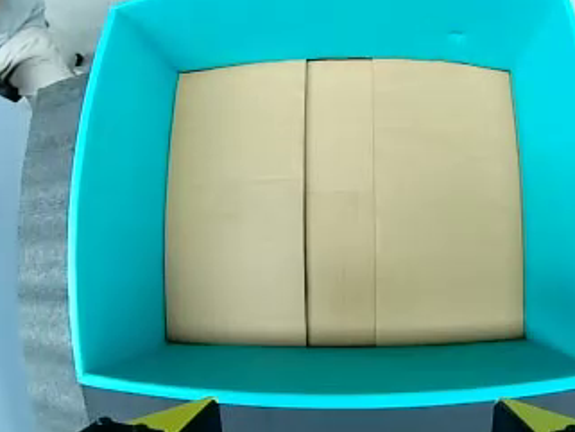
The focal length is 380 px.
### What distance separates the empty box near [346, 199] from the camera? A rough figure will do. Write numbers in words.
Thirty-four centimetres.

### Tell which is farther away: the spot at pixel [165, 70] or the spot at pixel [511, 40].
The spot at pixel [165, 70].

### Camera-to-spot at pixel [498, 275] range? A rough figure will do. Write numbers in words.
Thirty-one centimetres.

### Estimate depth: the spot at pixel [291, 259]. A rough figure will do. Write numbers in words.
Thirty-five centimetres.

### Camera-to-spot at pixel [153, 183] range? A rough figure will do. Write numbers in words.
Thirty-five centimetres.

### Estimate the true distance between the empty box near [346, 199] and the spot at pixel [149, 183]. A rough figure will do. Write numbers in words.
Nineteen centimetres.

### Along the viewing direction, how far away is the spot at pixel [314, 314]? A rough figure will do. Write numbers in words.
Thirty-four centimetres.

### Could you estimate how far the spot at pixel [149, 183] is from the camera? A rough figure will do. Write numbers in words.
Thirty-five centimetres.

